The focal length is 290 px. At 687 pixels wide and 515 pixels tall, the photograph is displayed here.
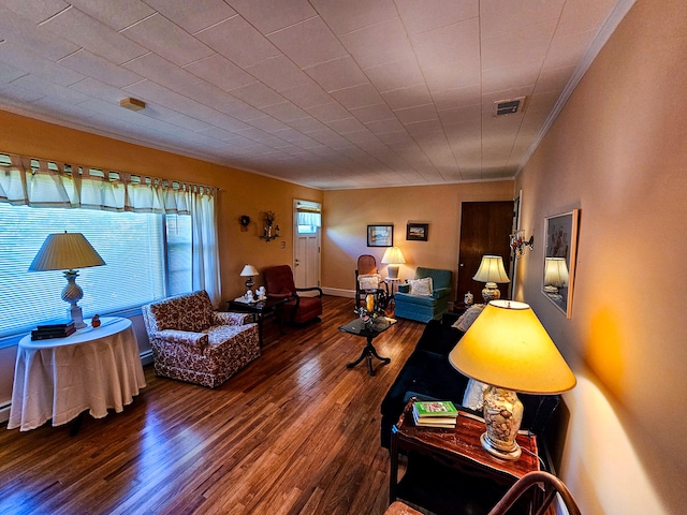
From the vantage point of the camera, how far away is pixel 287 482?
1852 mm

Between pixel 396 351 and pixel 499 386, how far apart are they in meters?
2.85

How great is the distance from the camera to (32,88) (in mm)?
2035

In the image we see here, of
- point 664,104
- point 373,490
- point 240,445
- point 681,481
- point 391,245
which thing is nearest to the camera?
point 681,481

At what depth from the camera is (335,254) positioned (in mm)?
6992

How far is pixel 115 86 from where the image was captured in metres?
2.00

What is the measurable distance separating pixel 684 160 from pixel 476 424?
1382 mm

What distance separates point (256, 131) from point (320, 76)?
1.27 metres

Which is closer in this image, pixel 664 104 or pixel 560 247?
pixel 664 104

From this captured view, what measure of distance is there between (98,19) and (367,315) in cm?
314

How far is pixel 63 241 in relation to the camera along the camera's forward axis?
2.29 metres

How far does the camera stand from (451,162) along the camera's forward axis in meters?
4.18

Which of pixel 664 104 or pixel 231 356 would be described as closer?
pixel 664 104

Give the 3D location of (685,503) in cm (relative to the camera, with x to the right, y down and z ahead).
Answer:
(81, 58, 68)

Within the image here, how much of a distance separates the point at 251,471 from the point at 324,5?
8.70 ft

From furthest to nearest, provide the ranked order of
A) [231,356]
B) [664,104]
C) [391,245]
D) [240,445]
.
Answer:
[391,245]
[231,356]
[240,445]
[664,104]

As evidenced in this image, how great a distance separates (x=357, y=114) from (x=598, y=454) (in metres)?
2.55

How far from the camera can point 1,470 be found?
1.91 metres

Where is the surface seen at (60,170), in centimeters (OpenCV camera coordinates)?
(-252, -78, 259)

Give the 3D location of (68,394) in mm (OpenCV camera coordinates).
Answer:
(-2143, 1065, 2258)

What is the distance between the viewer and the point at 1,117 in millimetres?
2277

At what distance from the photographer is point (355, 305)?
20.1ft

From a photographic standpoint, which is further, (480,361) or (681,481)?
(480,361)
